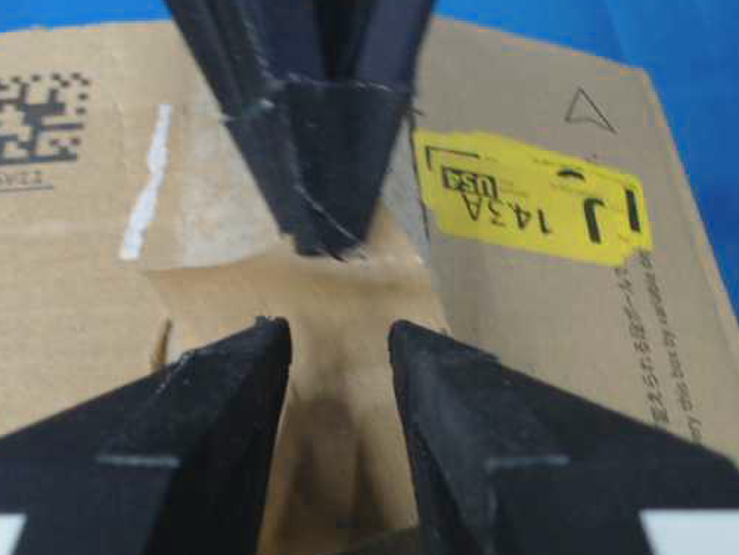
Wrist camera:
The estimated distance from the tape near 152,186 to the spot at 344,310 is 71 mm.
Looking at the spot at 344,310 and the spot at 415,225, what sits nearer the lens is the spot at 344,310.
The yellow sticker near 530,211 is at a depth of 222 mm.
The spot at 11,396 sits 186 mm from the camera.
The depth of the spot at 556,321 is 205 mm.
